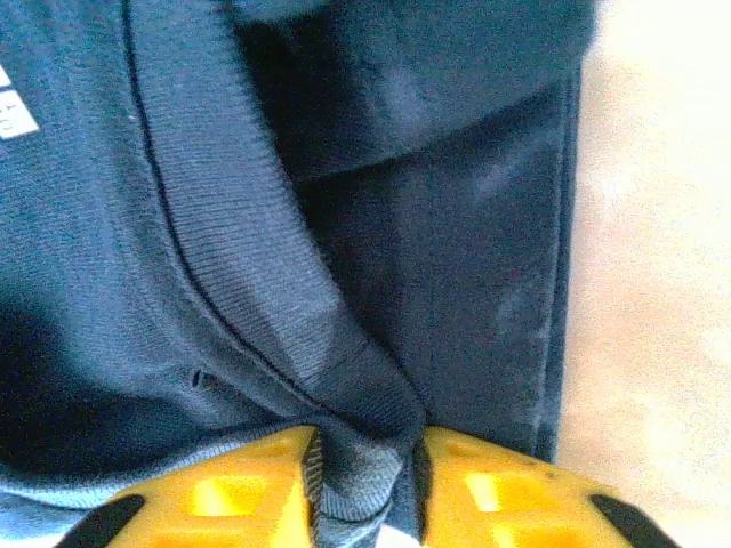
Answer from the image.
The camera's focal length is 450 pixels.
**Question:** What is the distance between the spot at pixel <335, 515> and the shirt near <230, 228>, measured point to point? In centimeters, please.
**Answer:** It comes to 6.2cm.

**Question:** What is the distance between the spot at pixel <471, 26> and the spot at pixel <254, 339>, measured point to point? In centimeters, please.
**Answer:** It comes to 6.4cm.

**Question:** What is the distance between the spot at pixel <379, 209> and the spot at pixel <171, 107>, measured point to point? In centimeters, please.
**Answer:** It comes to 3.8cm.

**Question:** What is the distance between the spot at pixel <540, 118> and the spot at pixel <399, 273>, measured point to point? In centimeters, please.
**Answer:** It comes to 3.4cm.

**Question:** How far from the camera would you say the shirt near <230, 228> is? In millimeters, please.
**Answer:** That's 78mm.

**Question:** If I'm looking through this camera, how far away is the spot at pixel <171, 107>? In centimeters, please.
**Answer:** Close to 7.3cm.

